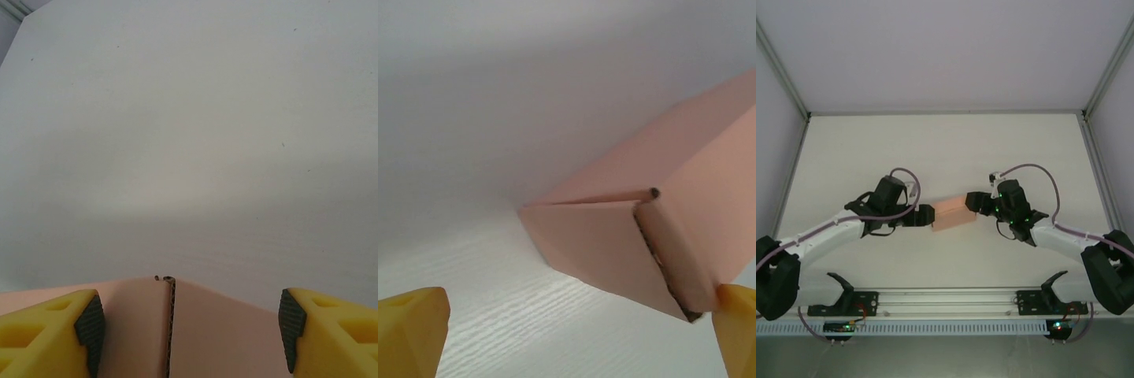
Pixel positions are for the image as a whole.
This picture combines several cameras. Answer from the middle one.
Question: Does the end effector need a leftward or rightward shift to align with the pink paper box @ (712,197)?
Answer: right

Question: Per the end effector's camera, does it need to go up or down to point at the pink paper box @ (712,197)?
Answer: up

